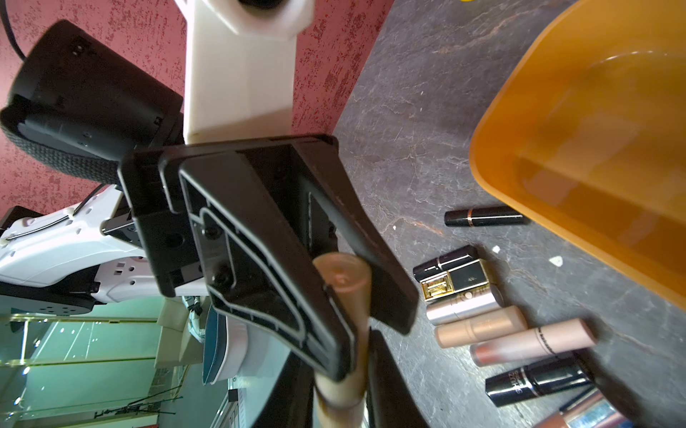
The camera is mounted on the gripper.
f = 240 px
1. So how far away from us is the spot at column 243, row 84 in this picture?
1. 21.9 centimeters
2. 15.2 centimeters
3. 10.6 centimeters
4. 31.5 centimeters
3
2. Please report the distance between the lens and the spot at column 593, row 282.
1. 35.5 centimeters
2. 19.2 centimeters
2
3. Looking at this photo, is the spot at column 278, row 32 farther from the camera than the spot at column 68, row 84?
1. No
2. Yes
1
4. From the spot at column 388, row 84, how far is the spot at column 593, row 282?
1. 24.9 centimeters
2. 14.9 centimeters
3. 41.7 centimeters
3
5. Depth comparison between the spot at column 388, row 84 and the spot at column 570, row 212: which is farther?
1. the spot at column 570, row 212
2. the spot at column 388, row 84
2
